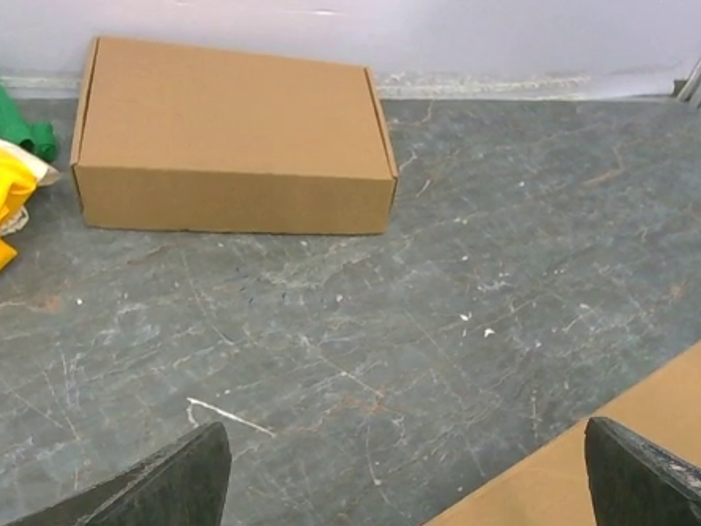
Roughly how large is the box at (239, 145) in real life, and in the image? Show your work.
Physical size ≈ 26.2 cm
Endpoints: (76, 129), (393, 160)
Size in the image = √((393 − 76)² + (160 − 129)²) = 319 px
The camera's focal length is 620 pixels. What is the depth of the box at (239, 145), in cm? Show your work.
Depth = focal length × physical size ÷ size in the image = 620 × 26.2 ÷ 319 = 50.9 cm
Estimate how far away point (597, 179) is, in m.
0.723
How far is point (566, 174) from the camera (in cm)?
71.3
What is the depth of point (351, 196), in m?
0.543
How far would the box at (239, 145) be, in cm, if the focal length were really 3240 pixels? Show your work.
Depth = focal length × physical size ÷ size in the image = 3240 × 26.2 ÷ 319 = 266.1 cm
